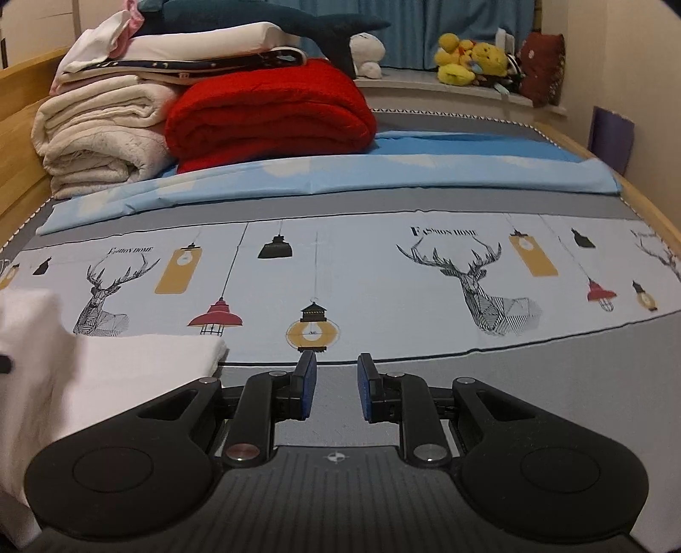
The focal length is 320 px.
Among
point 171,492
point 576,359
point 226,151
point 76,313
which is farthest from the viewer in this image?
point 226,151

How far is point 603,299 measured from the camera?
15.50 inches

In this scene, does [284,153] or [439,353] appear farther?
[284,153]

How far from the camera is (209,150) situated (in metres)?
0.773

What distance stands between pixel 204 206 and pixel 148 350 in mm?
393

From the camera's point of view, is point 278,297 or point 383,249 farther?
point 383,249

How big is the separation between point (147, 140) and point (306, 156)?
0.466 m

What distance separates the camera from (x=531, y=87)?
3.351ft

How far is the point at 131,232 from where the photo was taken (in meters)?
0.597

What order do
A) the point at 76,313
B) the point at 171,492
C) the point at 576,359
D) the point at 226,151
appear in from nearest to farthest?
the point at 171,492 → the point at 576,359 → the point at 76,313 → the point at 226,151

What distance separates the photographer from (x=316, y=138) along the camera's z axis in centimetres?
76.7

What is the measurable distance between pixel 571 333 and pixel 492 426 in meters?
0.417

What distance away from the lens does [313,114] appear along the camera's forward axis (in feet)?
2.309

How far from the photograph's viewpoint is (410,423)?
6.8cm

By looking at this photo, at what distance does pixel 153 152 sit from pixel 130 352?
642mm

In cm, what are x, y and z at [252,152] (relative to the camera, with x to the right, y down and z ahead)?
(-22.3, -35.4, 77.7)

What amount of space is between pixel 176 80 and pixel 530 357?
3.446ft

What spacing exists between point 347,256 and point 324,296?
0.093 m

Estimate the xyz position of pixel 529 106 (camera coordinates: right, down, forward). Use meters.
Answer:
(0.865, -0.804, 1.070)

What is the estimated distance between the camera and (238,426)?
66 mm

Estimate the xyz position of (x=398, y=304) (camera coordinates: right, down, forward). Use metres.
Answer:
(0.082, 0.025, 0.418)

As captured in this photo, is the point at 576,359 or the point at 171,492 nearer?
the point at 171,492

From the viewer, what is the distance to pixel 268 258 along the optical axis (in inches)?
19.76
